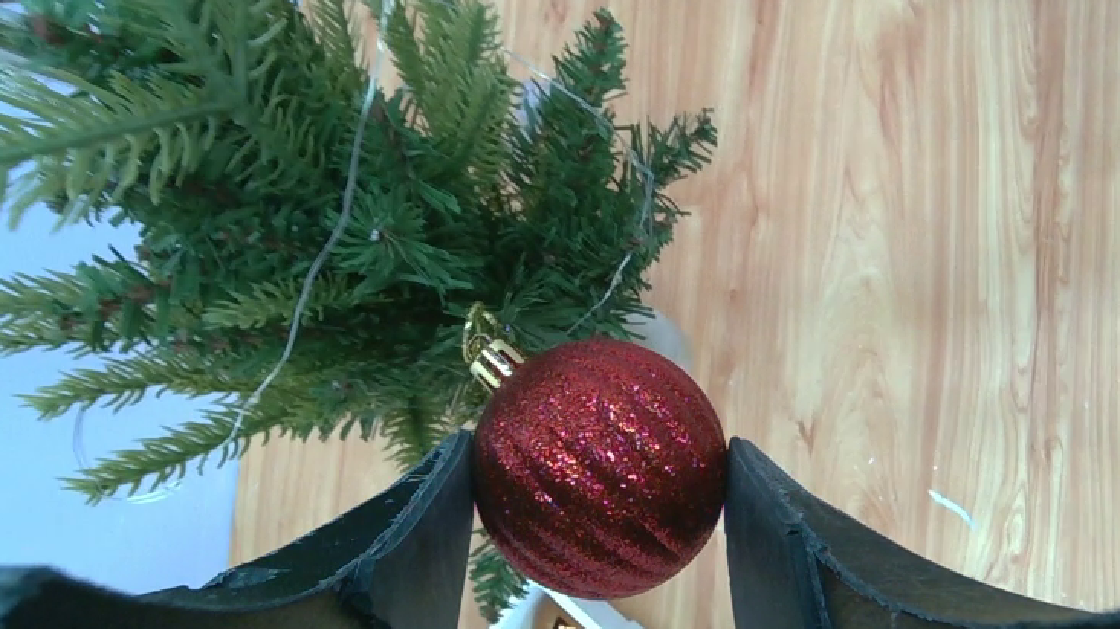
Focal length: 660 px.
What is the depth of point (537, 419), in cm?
13.3
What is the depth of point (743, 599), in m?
0.12
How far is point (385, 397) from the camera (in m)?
0.19
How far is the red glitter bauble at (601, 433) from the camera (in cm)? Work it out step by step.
Physical size: about 5.5 cm
Endpoints: (601, 339), (601, 599)
Size in the image = 599 - 339 = 260 px
Distance = focal length * physical size / size in the image = 660 * 5.5 / 260 = 14.0 cm
